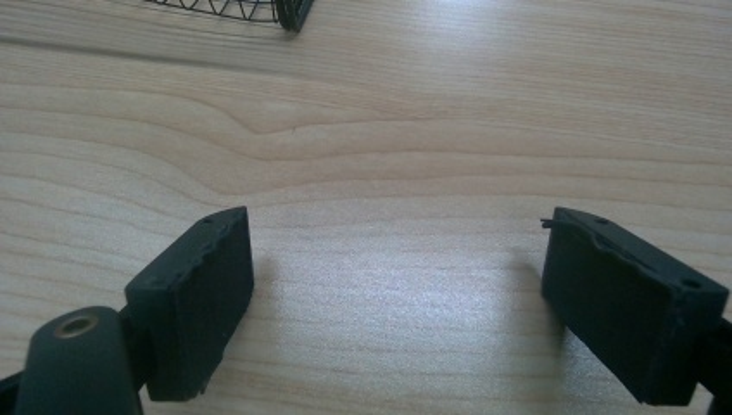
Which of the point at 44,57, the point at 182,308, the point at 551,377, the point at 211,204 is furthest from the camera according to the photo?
the point at 44,57

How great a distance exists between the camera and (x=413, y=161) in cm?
12.5

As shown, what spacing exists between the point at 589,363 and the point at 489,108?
87 mm

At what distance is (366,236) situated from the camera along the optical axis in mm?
112

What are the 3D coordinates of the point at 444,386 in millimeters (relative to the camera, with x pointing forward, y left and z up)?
(93, -20, -45)

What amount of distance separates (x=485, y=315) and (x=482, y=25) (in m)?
0.121

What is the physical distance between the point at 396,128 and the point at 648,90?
97mm

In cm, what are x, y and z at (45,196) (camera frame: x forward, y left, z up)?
(11.9, 10.2, 0.3)

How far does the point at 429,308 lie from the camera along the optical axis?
10.2 centimetres

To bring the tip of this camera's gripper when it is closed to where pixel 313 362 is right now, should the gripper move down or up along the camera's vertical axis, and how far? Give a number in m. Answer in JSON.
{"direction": "down", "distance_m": 0.033}

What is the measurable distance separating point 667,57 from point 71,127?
8.91 inches

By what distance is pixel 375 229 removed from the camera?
11.3 centimetres

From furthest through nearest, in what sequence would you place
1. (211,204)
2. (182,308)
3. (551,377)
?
(211,204) → (551,377) → (182,308)

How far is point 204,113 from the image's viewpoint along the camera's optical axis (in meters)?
0.135

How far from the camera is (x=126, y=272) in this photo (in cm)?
10.7

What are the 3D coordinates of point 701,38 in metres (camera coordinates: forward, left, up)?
(0.152, -0.137, 0.068)

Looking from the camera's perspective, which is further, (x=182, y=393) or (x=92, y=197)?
(x=92, y=197)

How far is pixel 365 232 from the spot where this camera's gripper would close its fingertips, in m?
0.009

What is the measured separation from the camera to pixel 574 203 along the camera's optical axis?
0.118 metres

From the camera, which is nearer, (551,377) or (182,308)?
(182,308)

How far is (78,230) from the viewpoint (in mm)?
113

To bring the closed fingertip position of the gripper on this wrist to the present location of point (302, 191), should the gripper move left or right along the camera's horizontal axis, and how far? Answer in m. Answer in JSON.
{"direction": "left", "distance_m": 0.029}

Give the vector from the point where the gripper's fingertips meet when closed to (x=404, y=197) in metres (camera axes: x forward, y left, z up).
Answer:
(0.006, -0.004, 0.009)

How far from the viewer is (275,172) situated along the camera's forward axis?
123 millimetres

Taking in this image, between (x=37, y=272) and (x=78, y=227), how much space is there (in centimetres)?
1.6

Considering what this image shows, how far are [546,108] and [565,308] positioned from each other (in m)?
0.083

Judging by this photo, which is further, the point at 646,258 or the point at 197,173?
the point at 197,173
